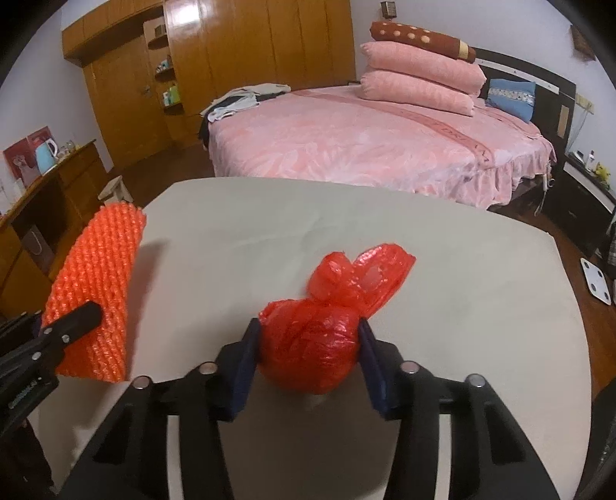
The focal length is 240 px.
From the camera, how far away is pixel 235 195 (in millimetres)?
274

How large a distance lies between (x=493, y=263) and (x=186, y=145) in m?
3.227

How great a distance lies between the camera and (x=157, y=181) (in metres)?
1.866

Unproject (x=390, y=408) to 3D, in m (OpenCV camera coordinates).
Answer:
(0.026, 0.047, 0.062)

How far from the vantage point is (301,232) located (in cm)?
21.3

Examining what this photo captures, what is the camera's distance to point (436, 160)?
467 mm

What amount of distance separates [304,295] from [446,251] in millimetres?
127

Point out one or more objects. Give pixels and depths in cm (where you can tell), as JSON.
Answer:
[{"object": "pink bed", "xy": [366, 146], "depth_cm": 48.8}, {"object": "knotted red plastic bag", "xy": [319, 339], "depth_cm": 10.2}, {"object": "white scale", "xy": [596, 280]}]

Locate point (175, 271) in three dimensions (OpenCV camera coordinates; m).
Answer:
(-0.122, 0.008, 0.194)

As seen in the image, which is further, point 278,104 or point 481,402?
point 278,104

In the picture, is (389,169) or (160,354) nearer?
(160,354)

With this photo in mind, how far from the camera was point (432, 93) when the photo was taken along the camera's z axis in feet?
2.606

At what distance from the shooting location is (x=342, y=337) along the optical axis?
10.4 cm

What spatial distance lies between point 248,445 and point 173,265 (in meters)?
0.171

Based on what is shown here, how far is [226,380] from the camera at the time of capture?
0.239 feet

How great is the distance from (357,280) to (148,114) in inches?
140.54

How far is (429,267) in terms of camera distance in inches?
6.70

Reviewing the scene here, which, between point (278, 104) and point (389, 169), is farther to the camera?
point (278, 104)
